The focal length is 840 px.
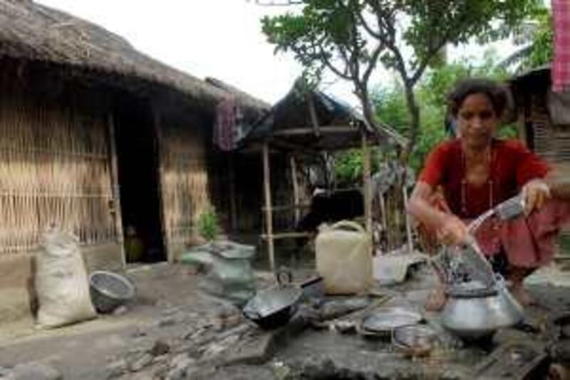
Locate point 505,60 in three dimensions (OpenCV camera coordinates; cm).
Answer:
(614, -359, 2347)

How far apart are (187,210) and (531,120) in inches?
207

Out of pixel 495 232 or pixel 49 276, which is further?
pixel 49 276

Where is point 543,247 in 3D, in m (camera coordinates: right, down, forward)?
(1.55, 0.35, 5.06)

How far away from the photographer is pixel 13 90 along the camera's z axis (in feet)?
29.5

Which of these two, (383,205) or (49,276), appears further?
(383,205)

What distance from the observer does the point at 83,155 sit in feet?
33.4

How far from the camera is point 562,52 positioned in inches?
219

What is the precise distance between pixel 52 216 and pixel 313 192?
10.5m

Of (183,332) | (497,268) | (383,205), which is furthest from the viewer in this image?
(383,205)

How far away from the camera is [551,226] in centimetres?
506

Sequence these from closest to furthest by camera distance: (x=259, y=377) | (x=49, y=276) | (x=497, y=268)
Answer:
(x=259, y=377)
(x=497, y=268)
(x=49, y=276)

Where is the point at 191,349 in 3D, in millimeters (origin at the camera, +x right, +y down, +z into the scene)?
(-629, 1072, 5664)

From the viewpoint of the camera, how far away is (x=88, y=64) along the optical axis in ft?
29.9

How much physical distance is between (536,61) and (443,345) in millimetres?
13222

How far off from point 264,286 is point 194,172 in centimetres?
450

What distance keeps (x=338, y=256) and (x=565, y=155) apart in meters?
6.47

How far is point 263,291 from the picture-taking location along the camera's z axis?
18.0 ft

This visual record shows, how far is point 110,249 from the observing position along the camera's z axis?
10.5m

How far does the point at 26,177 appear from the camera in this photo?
8.95 meters

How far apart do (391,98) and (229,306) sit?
56.6 ft

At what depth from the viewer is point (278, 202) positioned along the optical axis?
1764 cm

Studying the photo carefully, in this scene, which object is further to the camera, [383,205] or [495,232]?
[383,205]
